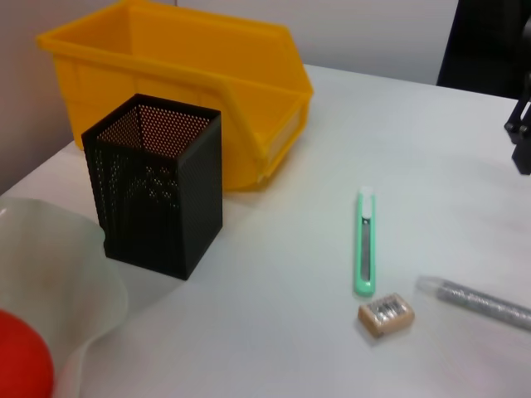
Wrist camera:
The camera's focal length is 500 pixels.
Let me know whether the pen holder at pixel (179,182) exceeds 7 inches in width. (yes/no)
no
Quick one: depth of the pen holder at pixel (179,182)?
325 millimetres.
